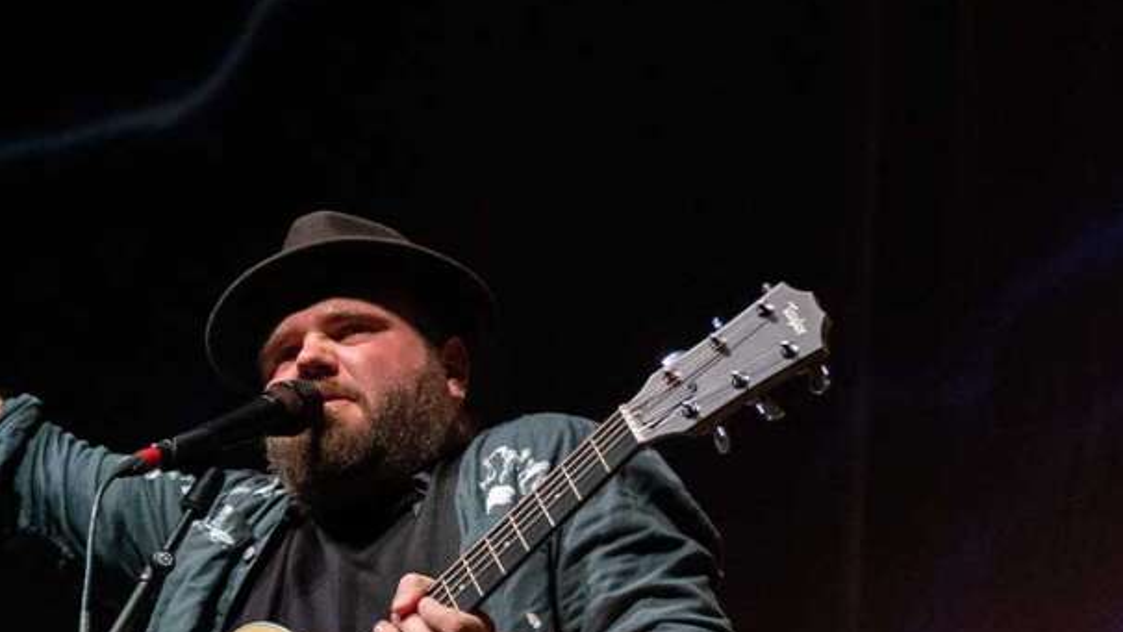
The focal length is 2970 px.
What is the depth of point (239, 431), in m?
2.828
